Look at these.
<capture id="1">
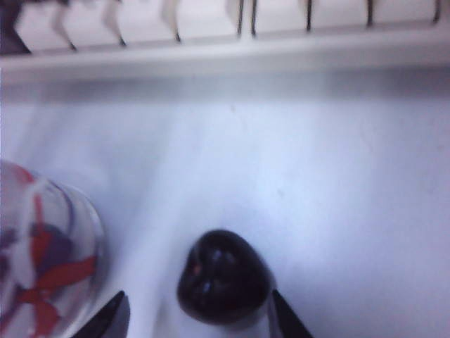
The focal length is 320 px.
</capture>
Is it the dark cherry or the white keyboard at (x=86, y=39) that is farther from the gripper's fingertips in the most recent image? The white keyboard
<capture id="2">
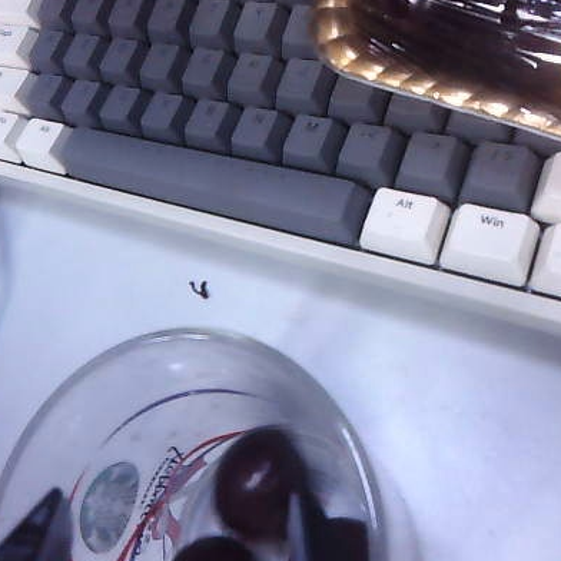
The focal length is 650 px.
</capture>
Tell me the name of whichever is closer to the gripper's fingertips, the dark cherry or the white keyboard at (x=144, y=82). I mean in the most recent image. The dark cherry
